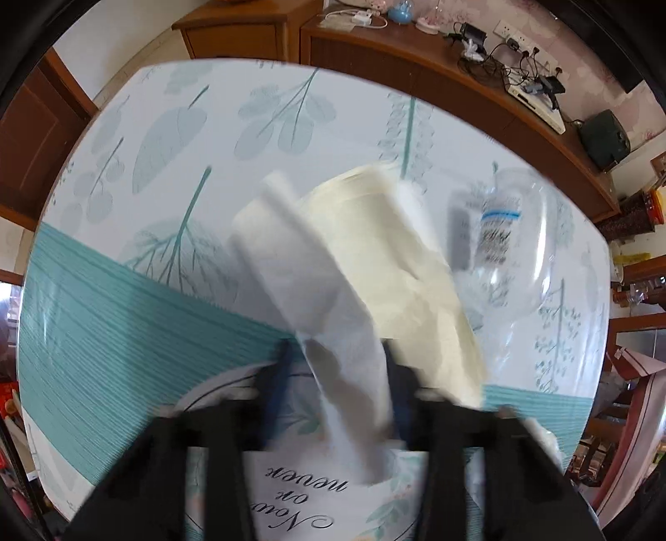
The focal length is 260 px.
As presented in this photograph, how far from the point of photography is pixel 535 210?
106mm

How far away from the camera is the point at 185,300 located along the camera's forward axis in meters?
0.14

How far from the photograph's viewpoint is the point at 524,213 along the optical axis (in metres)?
0.11

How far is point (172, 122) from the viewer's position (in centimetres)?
15.1

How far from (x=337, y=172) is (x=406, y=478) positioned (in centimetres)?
21.1

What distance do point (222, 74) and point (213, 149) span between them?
10.0 centimetres

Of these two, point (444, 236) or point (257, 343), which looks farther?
point (444, 236)

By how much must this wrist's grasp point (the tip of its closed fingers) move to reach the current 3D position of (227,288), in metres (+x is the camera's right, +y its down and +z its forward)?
(-0.059, -0.031, 0.008)

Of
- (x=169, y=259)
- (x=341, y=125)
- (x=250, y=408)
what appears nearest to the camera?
(x=250, y=408)

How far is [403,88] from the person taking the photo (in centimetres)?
75.6

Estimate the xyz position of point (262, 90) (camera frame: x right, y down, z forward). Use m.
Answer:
(-0.057, -0.156, 0.161)

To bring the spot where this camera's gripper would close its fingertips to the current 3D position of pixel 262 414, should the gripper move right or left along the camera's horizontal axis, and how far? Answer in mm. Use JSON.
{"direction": "left", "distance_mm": 21}

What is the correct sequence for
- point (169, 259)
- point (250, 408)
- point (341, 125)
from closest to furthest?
point (250, 408) < point (169, 259) < point (341, 125)

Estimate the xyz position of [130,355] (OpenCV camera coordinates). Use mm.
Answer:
(-133, 49, 125)

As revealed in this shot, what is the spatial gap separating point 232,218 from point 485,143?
219 millimetres

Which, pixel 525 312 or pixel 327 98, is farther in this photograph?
pixel 327 98

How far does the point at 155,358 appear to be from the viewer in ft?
0.42

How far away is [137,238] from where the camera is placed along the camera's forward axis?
0.448ft

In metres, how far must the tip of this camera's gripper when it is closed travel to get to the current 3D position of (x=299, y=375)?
0.03

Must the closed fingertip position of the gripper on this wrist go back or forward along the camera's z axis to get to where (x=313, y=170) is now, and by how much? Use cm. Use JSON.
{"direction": "forward", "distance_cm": 2.3}

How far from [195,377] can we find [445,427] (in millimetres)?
134

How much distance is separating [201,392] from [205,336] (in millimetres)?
35

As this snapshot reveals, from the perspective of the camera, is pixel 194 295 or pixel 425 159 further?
pixel 425 159

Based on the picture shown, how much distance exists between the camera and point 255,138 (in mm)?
154

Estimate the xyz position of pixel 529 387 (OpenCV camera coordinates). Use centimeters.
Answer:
(15.9, 8.5, 14.7)

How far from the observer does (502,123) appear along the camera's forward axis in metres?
0.70

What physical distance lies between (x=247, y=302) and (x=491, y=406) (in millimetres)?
181
